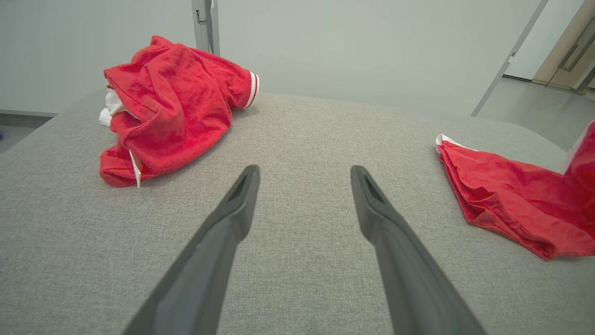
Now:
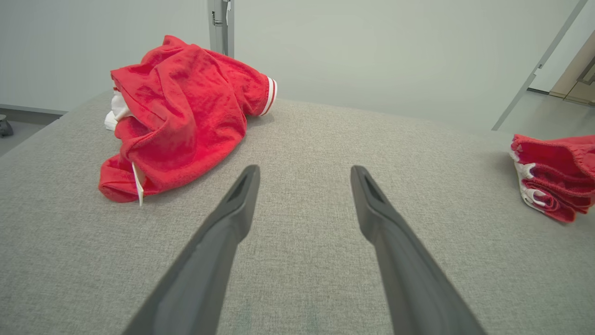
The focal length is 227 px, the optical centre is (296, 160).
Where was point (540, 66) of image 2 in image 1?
[513, 54]
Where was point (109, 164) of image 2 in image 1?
[108, 154]
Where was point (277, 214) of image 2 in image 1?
[260, 192]
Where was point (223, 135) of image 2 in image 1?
[210, 125]
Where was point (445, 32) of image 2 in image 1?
[421, 24]
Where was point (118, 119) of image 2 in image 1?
[112, 114]
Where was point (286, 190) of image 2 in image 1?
[268, 172]
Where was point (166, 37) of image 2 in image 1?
[153, 37]
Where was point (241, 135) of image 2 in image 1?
[227, 125]
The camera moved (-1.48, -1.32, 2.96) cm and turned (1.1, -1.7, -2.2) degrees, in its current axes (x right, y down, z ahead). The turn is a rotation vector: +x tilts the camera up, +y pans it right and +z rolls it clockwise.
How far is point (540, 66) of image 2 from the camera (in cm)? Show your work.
Match in image 1: (513, 54)
Lens distortion: too large to triangulate
Depth ≈ 64.8 cm
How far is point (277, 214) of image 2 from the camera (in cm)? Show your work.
Match in image 1: (260, 192)
Lens distortion: small
Corrected for the turn = (260, 192) rotated by (-1.1, 1.7, 2.2) degrees = (265, 195)
Parallax in y = 195 − 214 = -19 px
Pixels from centre = 195 − 160 = 35 px
Depth = (focal length × move down − pixels from centre × move ahead) / parallax = (227 × (-1.32) − 35 × 2.96) / (-19) = (-299.64 − 103.6) / (-19) = -403.24 / (-19) = 21.2 cm
